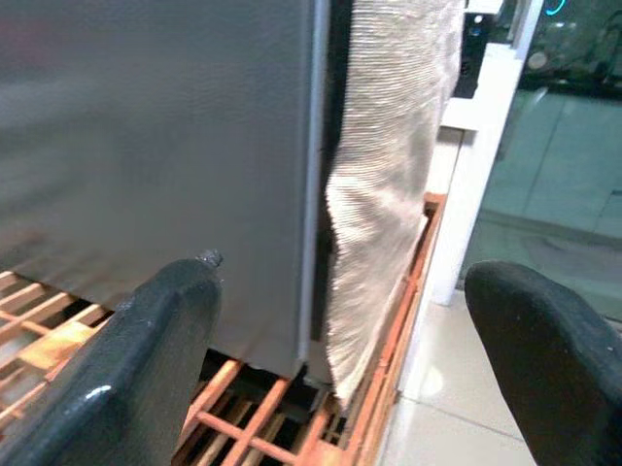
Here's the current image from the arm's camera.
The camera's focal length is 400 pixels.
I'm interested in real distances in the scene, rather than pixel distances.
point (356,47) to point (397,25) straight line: 24 mm
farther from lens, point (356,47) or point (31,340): point (31,340)
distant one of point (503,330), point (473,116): point (473,116)
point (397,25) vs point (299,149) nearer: point (397,25)
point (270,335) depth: 307 mm
